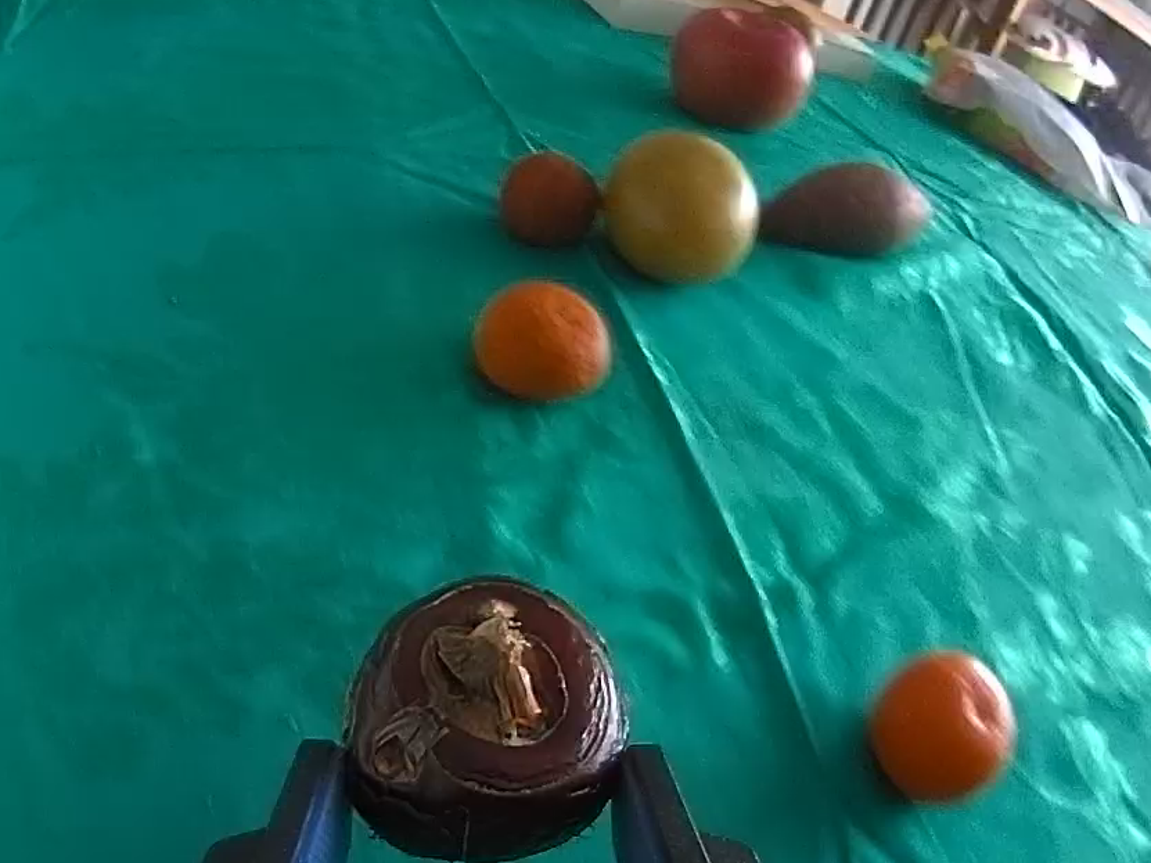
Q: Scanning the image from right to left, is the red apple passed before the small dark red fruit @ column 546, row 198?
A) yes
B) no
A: A
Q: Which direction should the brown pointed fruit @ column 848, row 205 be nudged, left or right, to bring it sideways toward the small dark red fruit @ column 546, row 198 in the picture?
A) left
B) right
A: A
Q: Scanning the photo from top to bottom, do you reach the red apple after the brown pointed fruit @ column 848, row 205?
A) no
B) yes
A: A
